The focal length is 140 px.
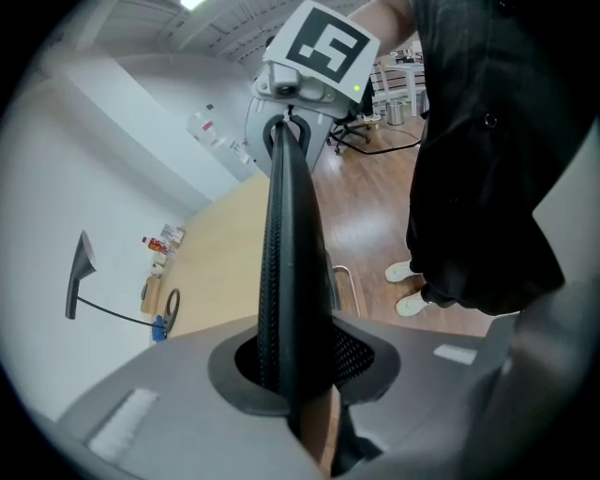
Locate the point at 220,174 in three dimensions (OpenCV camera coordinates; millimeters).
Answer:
(-890, -710, 1387)

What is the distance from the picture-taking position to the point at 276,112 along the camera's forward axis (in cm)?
10.8

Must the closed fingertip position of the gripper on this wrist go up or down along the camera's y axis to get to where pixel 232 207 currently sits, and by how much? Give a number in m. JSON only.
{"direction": "up", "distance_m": 0.188}

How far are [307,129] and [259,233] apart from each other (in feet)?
1.124

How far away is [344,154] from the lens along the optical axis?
1620mm

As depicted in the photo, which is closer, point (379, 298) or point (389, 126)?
point (379, 298)

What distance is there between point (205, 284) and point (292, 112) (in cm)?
55.5

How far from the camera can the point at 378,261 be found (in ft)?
3.063

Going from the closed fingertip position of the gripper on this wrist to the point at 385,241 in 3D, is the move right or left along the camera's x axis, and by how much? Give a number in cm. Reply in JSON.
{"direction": "right", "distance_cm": 64.1}

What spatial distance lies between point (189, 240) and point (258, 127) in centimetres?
82.7

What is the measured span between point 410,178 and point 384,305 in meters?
1.151

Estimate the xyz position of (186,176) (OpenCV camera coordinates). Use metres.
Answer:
(-0.966, -0.519, 0.947)

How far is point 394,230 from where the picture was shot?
96.9 cm

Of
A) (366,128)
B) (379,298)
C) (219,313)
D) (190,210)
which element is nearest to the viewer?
(219,313)

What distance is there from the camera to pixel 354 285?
93.9 cm

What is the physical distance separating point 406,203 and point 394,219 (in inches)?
7.85

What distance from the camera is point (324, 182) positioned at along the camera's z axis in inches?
60.46

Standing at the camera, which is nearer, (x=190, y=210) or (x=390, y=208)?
(x=390, y=208)

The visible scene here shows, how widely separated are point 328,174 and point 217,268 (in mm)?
1538

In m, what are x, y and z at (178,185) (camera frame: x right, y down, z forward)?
(-1.040, -0.451, 0.944)

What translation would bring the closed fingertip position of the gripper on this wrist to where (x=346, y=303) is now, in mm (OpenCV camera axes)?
(322, 412, 803)

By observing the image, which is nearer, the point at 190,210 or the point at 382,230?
the point at 382,230

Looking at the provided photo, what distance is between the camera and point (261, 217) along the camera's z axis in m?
0.460

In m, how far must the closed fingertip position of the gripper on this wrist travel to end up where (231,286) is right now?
0.357

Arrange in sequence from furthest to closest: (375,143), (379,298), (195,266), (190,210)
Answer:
(375,143), (190,210), (379,298), (195,266)

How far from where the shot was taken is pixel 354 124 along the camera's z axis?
1705 mm

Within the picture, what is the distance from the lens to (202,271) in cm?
48.8
